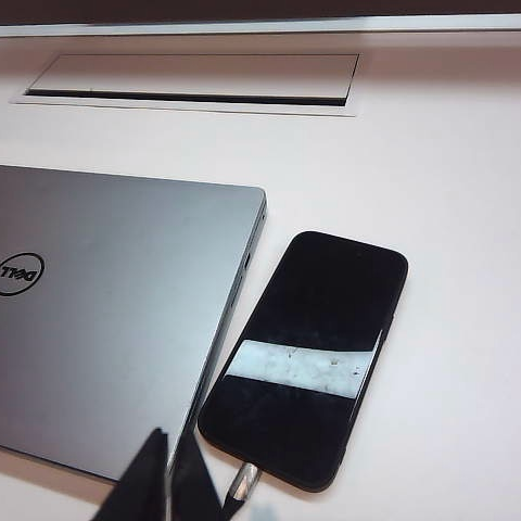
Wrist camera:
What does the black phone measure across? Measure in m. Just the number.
0.080
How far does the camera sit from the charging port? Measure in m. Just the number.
0.266
